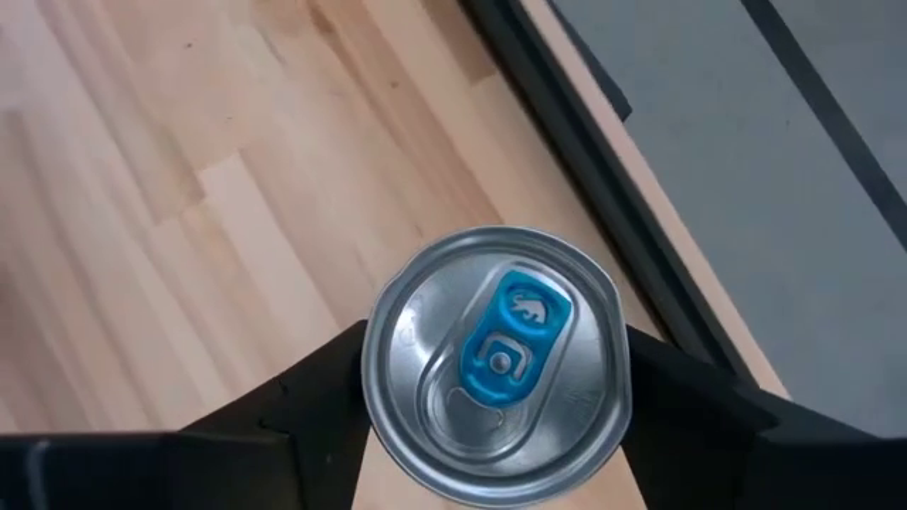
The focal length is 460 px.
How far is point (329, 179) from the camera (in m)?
0.229
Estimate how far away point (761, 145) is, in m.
0.923
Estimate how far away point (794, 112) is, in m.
0.940
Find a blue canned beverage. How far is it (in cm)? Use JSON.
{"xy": [496, 356], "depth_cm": 9.0}
